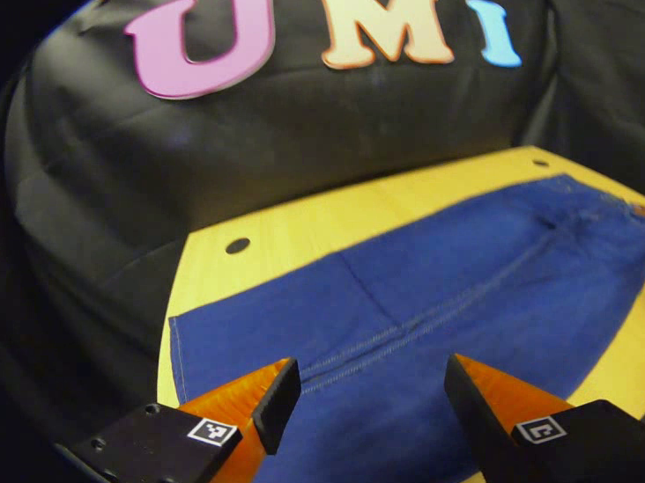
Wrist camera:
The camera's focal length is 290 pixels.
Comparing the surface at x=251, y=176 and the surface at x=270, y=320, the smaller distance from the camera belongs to the surface at x=270, y=320.
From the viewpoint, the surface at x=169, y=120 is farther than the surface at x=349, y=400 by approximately 214mm.
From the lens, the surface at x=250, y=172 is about 554mm away.
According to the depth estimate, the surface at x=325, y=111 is 517mm from the camera.
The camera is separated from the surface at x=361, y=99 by 518mm.
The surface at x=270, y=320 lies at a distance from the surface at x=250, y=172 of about 357mm.
